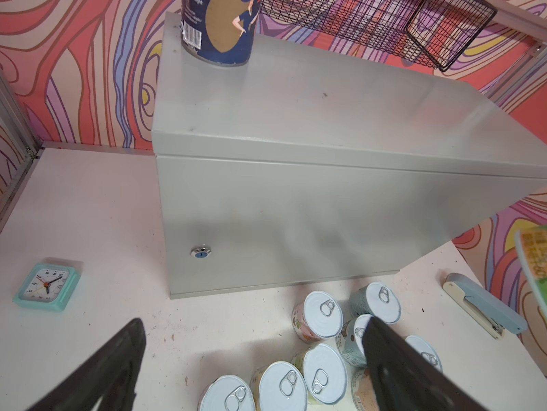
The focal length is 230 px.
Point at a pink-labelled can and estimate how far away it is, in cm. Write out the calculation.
Pixel: (318, 313)
Opposite edges: (292, 323), (340, 308)
Size in pixels = sqrt((340 - 292)^2 + (323 - 308)^2) = 50 px
Real size: about 9.3 cm
Depth = focal length * real size / size in pixels = 230 * 9.3 / 50 = 42.8 cm
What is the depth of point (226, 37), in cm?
20.8
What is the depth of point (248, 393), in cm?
32.2
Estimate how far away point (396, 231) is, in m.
0.37
